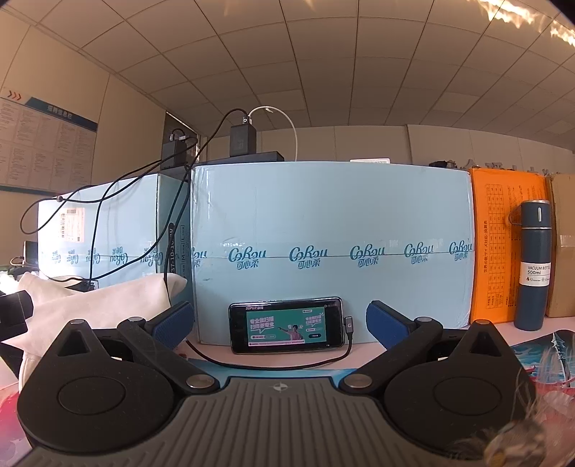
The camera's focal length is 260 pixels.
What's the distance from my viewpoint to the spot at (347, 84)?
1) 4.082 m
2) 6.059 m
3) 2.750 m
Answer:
3
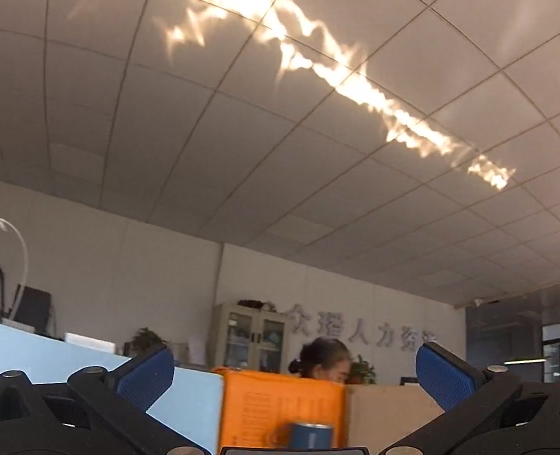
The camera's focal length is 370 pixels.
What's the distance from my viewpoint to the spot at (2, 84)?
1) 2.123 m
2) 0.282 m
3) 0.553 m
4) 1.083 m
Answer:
1
